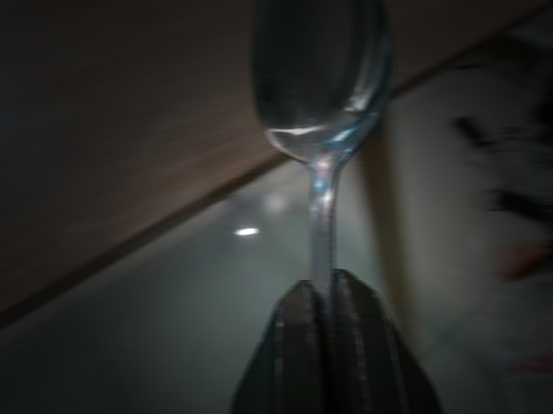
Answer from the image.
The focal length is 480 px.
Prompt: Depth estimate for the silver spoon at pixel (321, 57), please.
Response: 12.4cm or so.

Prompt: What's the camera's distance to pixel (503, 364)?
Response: 83.9cm from the camera.

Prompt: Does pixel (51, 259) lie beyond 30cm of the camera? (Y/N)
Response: N

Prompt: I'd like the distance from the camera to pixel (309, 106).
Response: Approximately 12.7cm.

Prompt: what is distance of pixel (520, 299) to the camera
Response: 89.8cm from the camera.

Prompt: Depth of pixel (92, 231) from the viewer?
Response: I'd estimate 20.7cm.

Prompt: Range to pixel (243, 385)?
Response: That's 7.7cm.

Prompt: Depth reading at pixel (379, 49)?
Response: That's 12.0cm.

